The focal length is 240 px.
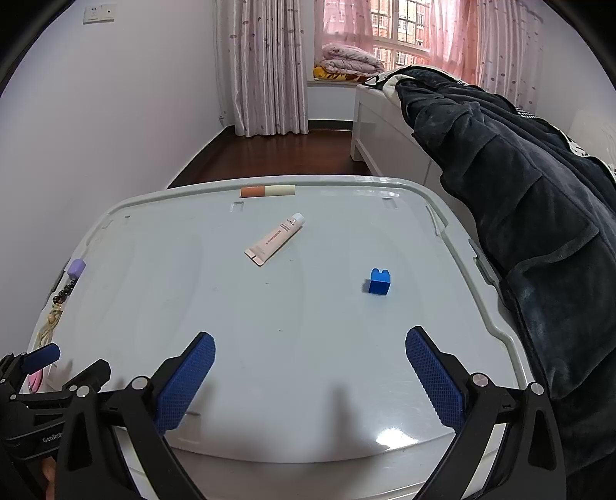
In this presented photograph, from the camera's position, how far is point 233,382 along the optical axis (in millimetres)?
171

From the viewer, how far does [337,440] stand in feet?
0.458

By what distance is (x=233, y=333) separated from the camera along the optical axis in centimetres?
20.3

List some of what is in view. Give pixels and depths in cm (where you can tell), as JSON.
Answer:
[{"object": "white bed", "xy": [385, 131], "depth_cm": 73.7}, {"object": "orange-and-cream stick", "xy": [268, 190], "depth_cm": 34.1}, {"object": "blue toy brick", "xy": [379, 282], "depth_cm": 22.2}, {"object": "pink tube", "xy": [274, 239], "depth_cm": 27.2}, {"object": "dark coat", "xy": [520, 215]}]

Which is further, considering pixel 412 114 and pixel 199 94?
pixel 199 94

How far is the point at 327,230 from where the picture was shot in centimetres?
29.9

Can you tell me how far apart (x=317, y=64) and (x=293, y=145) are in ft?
2.443

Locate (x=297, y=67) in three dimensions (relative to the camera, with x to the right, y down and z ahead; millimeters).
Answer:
(-93, -1451, 1270)

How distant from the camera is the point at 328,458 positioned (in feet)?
0.424

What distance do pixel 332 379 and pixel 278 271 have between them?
0.127 metres

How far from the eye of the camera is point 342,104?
5.257 feet

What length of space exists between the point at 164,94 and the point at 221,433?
50.90 inches

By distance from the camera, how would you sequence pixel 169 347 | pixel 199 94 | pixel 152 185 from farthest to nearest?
pixel 199 94 > pixel 152 185 > pixel 169 347

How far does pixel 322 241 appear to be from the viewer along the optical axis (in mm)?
286

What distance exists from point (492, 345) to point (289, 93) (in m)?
1.895

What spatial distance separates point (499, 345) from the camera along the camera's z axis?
0.180 meters

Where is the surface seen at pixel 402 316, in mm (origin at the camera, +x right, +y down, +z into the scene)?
(88, 48, 213)

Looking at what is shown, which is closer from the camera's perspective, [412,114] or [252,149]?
[412,114]
